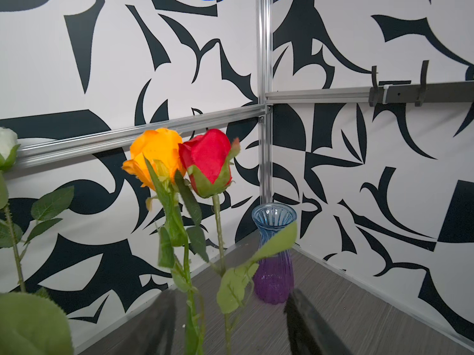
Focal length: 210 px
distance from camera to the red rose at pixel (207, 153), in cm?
I'd estimate 20.3 cm.
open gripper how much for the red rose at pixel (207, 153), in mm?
The red rose at pixel (207, 153): about 53 mm.
